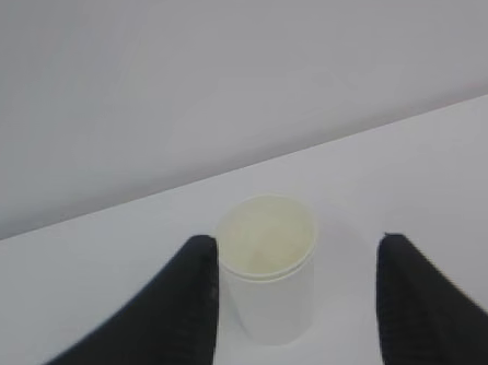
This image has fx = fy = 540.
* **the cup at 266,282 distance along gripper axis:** 7 inches
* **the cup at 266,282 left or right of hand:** left
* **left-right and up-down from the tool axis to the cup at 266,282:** 1 inch to the left, 5 inches down
